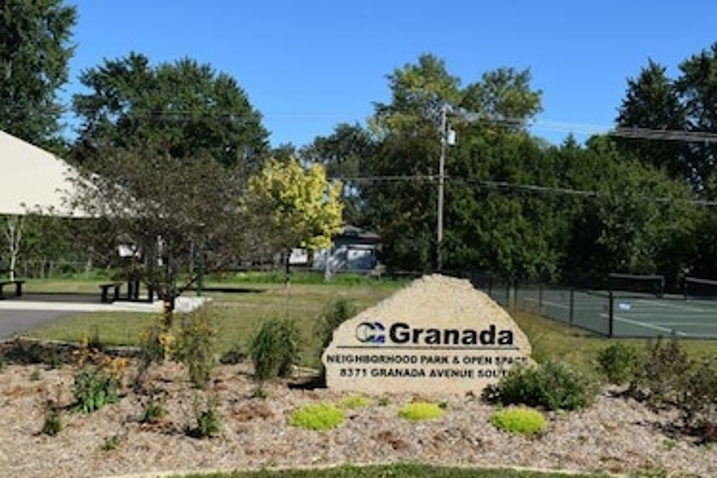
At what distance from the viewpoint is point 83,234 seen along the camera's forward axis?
1290 cm

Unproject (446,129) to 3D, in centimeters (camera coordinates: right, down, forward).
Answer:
(452, -565, 4930)

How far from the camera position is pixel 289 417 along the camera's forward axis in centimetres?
916

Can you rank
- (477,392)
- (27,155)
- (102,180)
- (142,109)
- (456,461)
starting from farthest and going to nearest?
(142,109)
(27,155)
(102,180)
(477,392)
(456,461)

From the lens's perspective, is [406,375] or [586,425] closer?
[586,425]

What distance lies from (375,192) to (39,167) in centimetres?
4770

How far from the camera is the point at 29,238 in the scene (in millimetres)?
47715

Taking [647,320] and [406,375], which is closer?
[406,375]

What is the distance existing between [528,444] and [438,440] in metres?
0.79

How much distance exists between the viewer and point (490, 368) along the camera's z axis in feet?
35.1

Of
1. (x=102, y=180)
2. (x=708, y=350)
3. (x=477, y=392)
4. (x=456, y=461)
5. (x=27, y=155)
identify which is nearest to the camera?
(x=456, y=461)

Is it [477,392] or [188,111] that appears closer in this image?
[477,392]

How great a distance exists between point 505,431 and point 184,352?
413 centimetres

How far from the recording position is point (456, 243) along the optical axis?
2192 inches

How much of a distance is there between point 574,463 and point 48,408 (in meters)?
5.16

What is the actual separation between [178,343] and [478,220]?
45.3 m

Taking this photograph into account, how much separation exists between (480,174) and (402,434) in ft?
164

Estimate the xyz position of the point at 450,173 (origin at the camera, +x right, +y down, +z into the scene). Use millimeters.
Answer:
(5698, -4092, 59555)

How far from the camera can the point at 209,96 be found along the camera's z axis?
2929 inches

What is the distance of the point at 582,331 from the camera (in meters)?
24.5

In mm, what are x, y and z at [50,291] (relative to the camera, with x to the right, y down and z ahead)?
(-10606, 1796, 34608)

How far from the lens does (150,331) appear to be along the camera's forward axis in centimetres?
1150

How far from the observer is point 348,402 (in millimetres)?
9684
